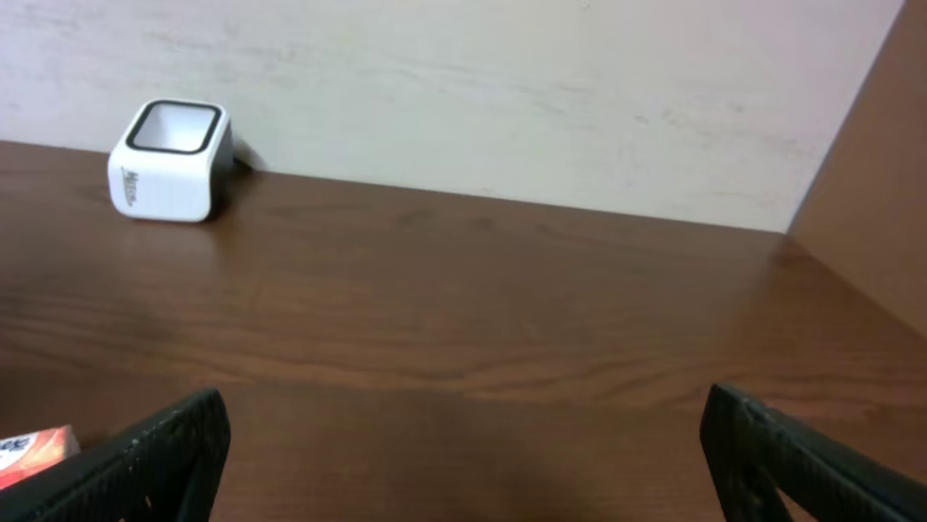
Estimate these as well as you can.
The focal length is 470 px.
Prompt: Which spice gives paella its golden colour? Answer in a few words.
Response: Saffron

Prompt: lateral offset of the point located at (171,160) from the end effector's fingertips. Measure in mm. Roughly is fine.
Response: 266 left

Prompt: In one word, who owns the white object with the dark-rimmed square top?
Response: Can't tell from the photo

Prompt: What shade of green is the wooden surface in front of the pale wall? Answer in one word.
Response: Brown, not green

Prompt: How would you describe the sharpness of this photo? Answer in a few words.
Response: Slightly soft and grainy

